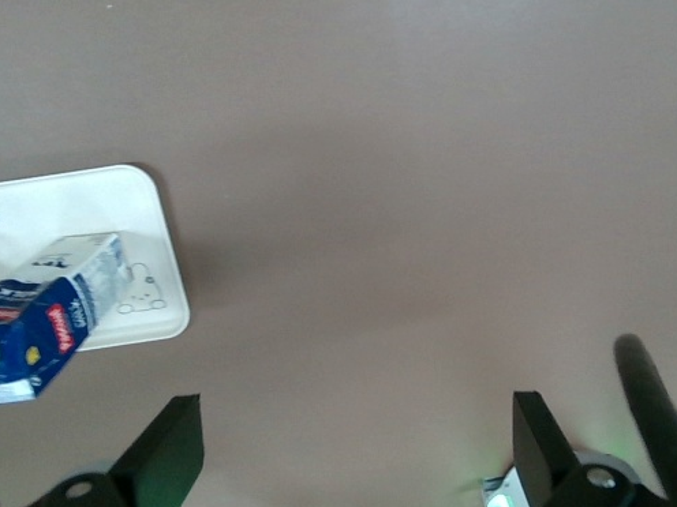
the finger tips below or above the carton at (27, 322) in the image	Below
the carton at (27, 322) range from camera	0.447 m
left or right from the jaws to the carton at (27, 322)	Left
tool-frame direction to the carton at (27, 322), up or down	Down
